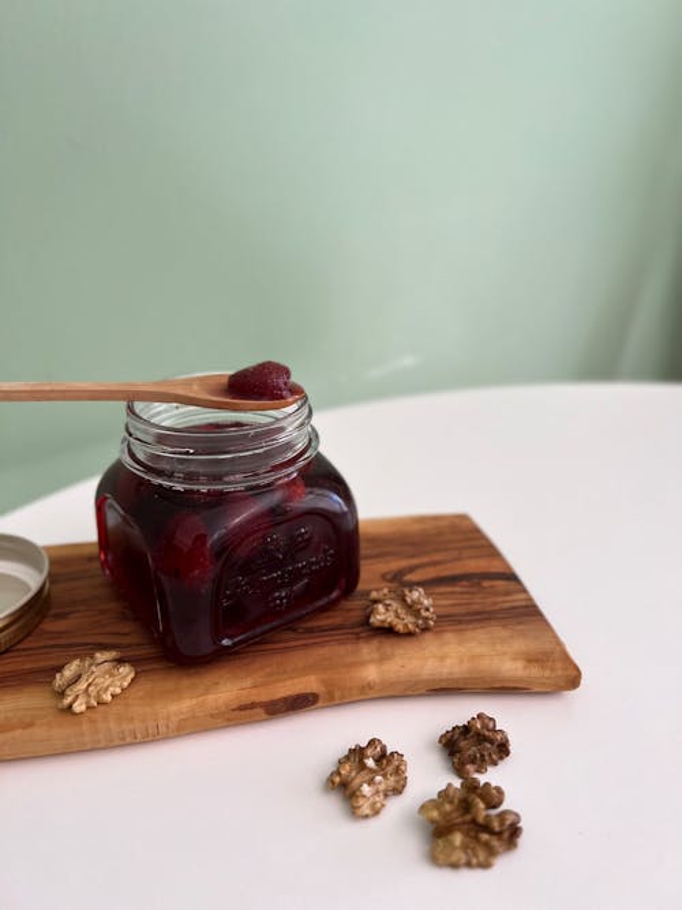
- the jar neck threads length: 0.077 meters
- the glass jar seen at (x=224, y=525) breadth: 0.102 meters
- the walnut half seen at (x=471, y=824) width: 0.030 meters
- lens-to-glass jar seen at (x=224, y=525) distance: 0.481 meters
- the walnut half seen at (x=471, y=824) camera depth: 0.439 meters
